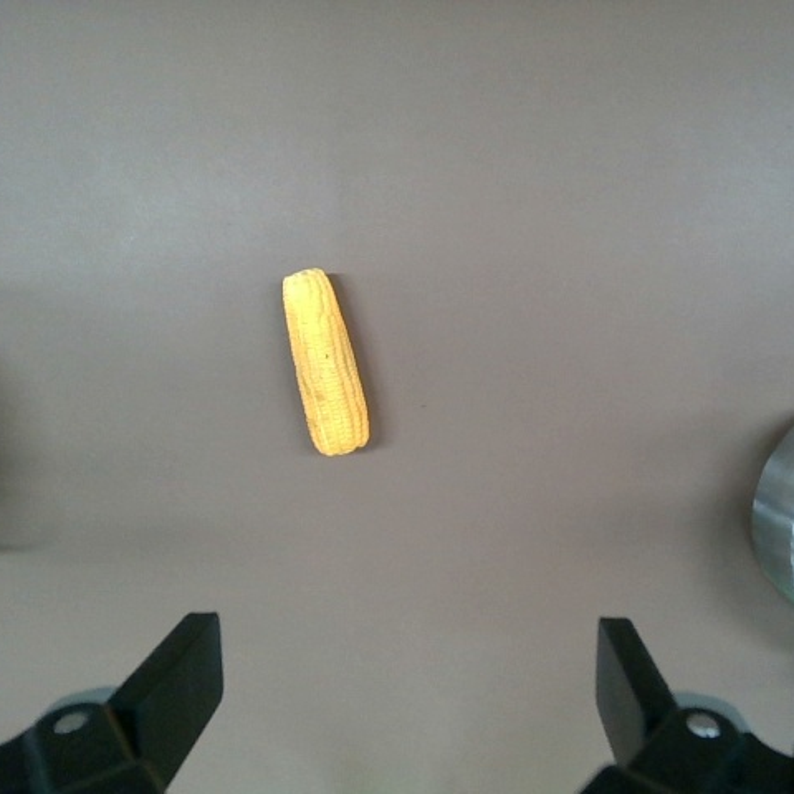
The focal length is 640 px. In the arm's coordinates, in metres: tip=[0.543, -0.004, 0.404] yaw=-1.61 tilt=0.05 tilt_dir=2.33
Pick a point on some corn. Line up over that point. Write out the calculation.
Corn: at (326, 368)
Where the gripper would land: (455, 398)
Error right in the image ≈ -0.103 m
Error up in the image ≈ 0.032 m
Image right, in the arm's axes = (cos(yaw), sin(yaw)) = (cos(-1.61), sin(-1.61)) = (-0.039, -0.999)
Image up, in the arm's axes = (-sin(yaw), cos(yaw)) = (0.999, -0.039)
Move = error right × image right + error up × image up = -0.103 × (-0.039, -0.999) + 0.032 × (0.999, -0.039) = (0.036, 0.102) m
Target = tip + move = (0.543, -0.004) + (0.036, 0.102) = (0.579, 0.098) m
Length of the move = √(0.036² + 0.102²) = 0.108 m
Lined up before moving (within 0.02 m)? 0.108 ≥ 0.02, so no
